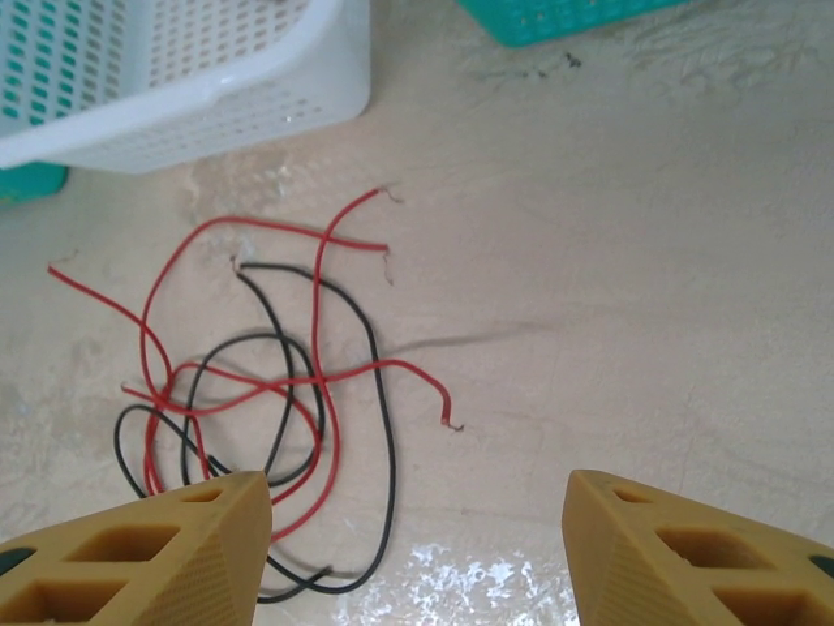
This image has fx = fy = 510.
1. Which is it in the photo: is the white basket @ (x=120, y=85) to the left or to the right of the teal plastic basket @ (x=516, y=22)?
left
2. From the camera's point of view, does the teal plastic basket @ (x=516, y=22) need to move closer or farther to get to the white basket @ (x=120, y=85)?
farther
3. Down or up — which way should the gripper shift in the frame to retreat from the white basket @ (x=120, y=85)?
down
